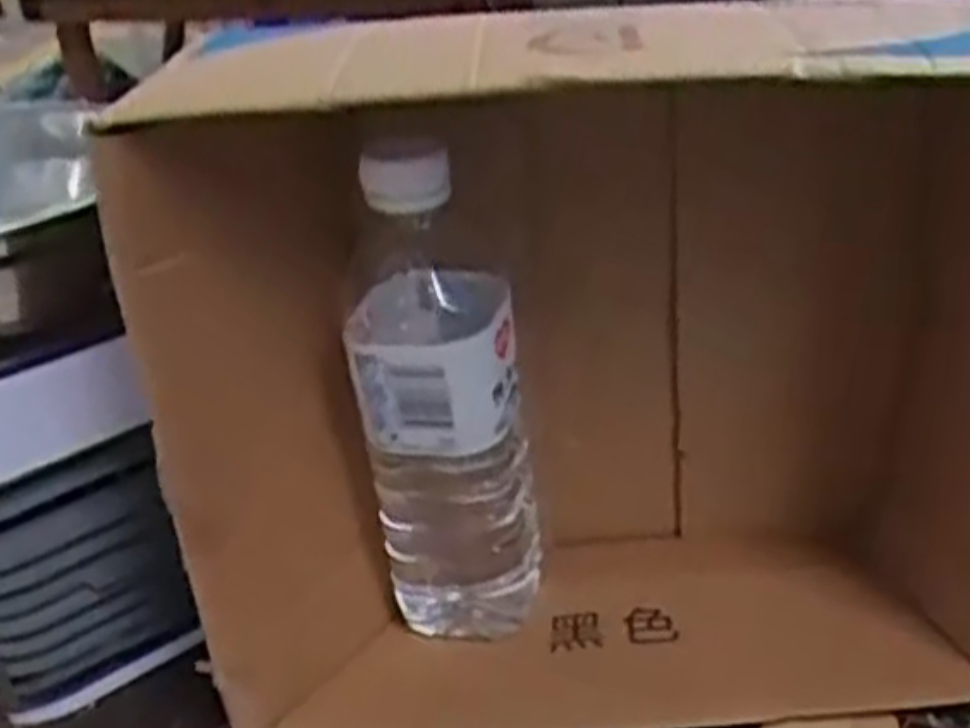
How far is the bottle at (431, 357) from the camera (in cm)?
49.8
